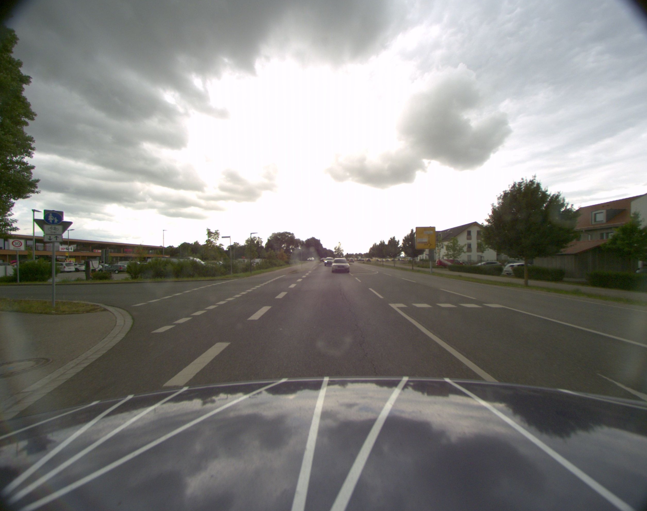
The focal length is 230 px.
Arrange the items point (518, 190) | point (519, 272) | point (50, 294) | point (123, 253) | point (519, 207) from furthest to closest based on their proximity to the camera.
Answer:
1. point (123, 253)
2. point (519, 272)
3. point (518, 190)
4. point (519, 207)
5. point (50, 294)

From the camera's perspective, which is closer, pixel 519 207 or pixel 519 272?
pixel 519 207

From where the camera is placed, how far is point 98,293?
1240 cm

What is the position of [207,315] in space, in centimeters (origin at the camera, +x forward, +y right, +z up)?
(680, -336, -175)

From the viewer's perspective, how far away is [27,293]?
1322 centimetres

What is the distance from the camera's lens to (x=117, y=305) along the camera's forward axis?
366 inches

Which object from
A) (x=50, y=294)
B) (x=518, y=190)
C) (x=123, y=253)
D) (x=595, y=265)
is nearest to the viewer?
(x=50, y=294)

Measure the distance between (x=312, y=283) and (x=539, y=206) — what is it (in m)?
15.9

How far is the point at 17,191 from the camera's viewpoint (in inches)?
416

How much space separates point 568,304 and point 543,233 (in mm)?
7724

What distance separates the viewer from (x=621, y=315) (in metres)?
6.66

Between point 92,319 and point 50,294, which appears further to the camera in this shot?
point 50,294

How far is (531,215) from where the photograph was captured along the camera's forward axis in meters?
15.8

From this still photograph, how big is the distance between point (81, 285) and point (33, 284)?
155 inches

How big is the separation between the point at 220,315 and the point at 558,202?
2036 centimetres

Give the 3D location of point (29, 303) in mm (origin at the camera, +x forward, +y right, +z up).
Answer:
(9595, -11867, -1952)

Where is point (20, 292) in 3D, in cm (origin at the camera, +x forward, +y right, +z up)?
(1355, -1723, -212)

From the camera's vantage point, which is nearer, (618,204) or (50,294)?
(50,294)

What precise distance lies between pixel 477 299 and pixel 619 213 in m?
38.4

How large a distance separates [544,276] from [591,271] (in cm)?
319

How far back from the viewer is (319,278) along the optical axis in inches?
684

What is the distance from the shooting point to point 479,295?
33.0ft

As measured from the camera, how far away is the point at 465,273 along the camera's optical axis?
31.9 meters
